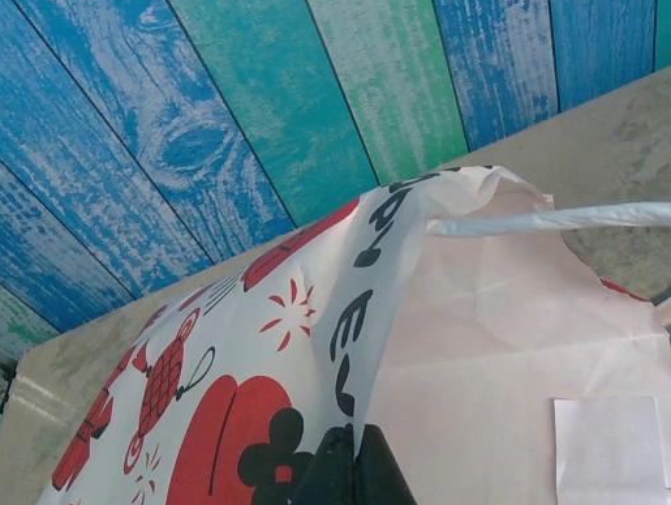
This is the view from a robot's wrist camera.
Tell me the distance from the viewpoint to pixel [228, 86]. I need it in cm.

43 cm

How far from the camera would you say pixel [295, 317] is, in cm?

15 cm

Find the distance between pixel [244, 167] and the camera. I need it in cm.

48 cm

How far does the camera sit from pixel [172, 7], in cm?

39 cm

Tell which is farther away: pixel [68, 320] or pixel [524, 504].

Pixel [68, 320]

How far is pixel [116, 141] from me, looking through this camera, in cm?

44 cm

